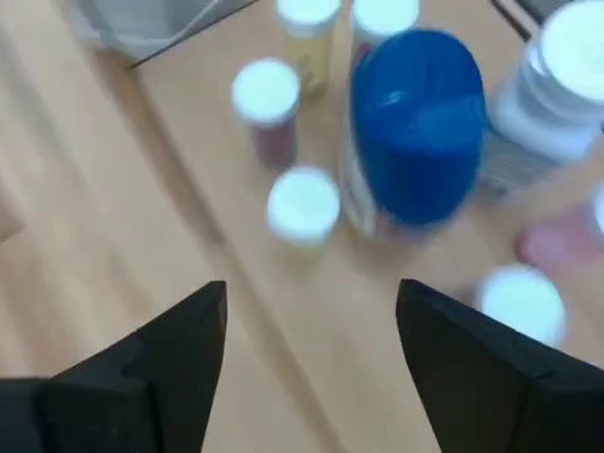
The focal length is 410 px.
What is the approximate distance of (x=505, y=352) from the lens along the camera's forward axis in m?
0.07

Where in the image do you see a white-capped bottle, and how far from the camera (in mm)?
(301,206), 149 mm

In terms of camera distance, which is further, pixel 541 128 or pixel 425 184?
pixel 541 128

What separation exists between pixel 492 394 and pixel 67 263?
261mm

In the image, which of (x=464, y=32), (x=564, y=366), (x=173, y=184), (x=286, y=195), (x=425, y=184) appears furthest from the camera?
(x=173, y=184)

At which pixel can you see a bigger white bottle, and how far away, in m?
(573, 76), 0.133 m

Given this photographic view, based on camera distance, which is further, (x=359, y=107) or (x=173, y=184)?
(x=173, y=184)

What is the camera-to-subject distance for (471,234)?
0.21 metres

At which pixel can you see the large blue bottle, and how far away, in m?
(417, 126), 0.124 m

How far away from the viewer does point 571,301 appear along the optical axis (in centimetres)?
20.0

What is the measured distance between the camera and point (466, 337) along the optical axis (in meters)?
0.08

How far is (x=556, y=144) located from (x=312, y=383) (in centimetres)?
14.1

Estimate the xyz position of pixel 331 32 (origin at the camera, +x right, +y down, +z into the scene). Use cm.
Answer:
(1.2, -8.4, 17.8)

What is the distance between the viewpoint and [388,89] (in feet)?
0.42

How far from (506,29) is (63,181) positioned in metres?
0.29

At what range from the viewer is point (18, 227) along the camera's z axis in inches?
10.24

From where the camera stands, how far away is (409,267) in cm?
20.5

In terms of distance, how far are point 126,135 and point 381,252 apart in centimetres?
19.0

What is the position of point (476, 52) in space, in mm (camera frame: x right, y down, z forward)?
(95, -95, 229)

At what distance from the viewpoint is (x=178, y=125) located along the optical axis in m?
0.23
